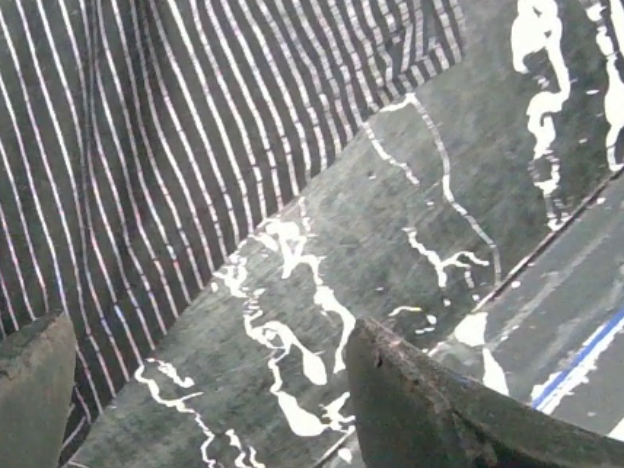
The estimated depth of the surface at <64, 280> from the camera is 0.167 m.
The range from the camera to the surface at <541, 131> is 0.255 m.
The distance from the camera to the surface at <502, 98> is 0.239 m.
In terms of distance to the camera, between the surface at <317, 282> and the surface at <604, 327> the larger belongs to the surface at <604, 327>.
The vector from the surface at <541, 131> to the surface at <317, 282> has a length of 0.108 m.
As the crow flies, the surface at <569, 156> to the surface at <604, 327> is 0.092 m.
